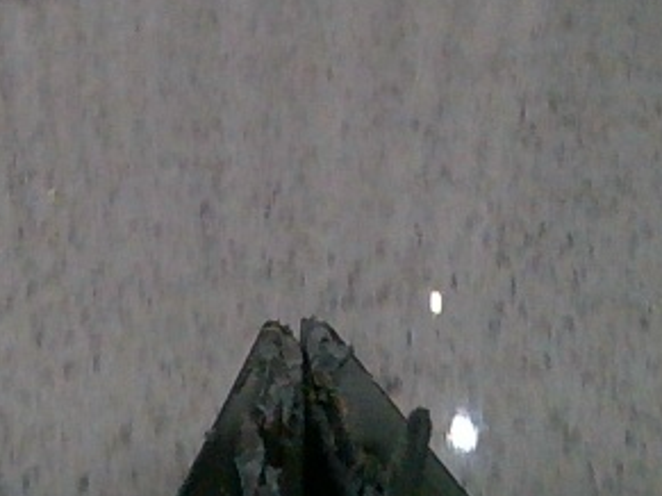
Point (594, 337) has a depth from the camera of 19.0 cm.
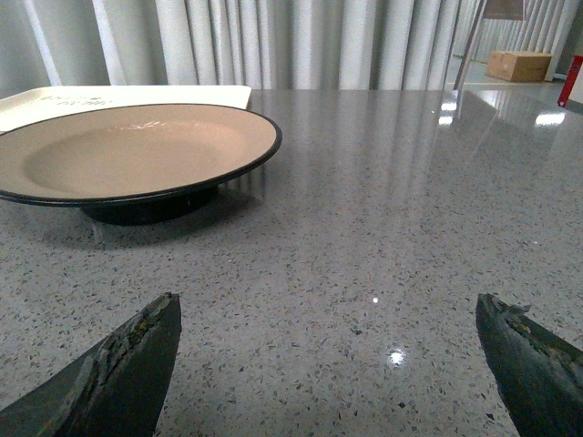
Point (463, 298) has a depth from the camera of 20.0 cm.
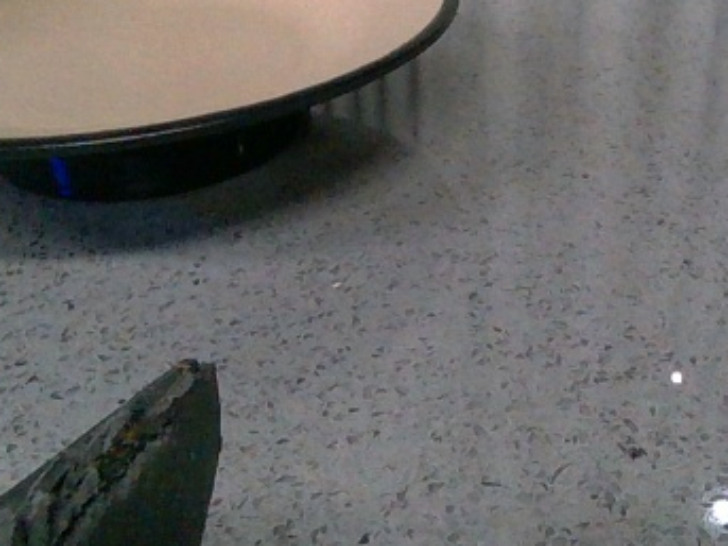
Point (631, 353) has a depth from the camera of 20.0 cm.
